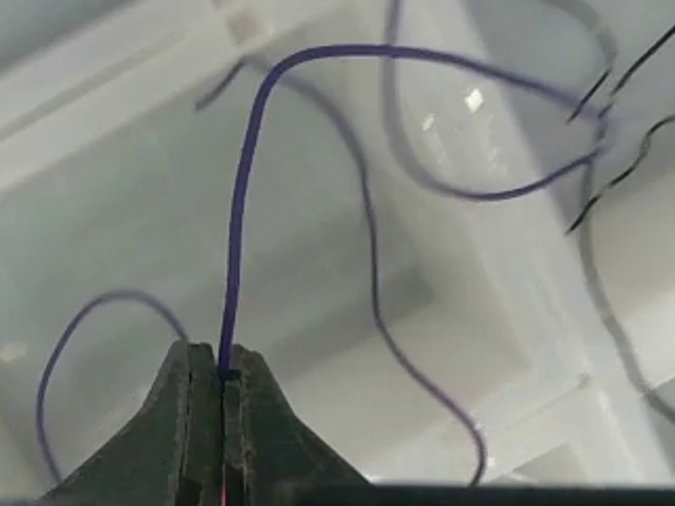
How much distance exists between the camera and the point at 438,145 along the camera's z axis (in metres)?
0.194

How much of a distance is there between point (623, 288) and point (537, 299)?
3.0 centimetres

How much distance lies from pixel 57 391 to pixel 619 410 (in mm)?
168

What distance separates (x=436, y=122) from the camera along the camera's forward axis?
193 mm

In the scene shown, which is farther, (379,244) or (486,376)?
(379,244)

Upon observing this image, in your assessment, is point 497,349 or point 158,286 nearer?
point 497,349

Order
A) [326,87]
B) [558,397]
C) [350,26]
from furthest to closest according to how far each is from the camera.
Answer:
[326,87], [558,397], [350,26]

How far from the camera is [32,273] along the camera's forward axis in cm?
25.4

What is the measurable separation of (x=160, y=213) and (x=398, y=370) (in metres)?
0.089

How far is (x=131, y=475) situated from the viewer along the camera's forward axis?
86 mm

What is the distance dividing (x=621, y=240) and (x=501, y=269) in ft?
0.193

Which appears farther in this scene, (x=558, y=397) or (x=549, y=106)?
(x=549, y=106)

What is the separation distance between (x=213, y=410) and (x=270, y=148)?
0.158 metres

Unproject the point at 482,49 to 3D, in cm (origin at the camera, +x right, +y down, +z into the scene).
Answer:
(3.2, -4.6, 19.3)

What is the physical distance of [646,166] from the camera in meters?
0.289

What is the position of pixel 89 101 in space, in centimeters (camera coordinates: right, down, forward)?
(-5.4, -3.3, 17.7)

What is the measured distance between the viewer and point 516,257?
7.96 inches

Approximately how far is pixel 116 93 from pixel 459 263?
3.83 inches

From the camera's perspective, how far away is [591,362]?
0.211 meters

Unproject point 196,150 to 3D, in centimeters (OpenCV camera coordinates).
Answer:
(-4.5, -3.3, 25.8)

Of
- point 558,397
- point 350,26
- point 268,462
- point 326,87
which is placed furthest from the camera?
point 326,87

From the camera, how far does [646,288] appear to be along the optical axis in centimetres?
21.8

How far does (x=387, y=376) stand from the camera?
0.245 meters
